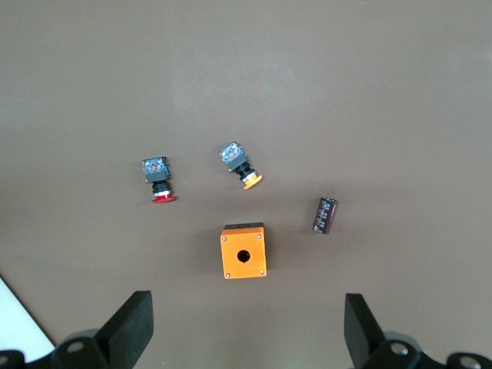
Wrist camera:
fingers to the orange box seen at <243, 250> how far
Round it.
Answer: 16 inches
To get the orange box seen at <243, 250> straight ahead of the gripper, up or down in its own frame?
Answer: down
